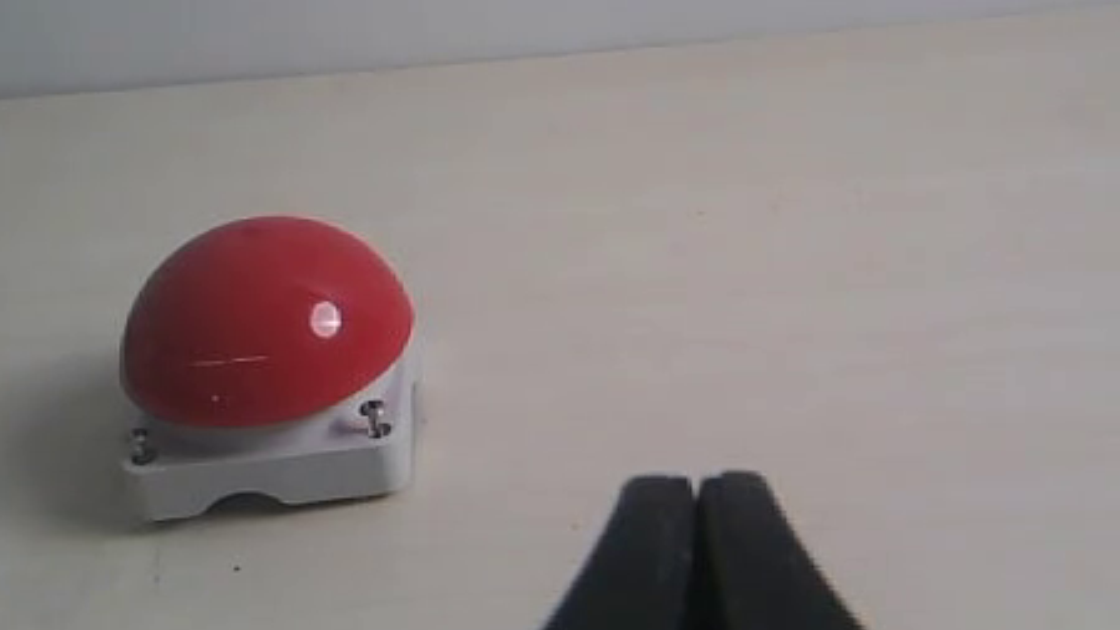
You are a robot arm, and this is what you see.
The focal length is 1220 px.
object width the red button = 3.5 inches
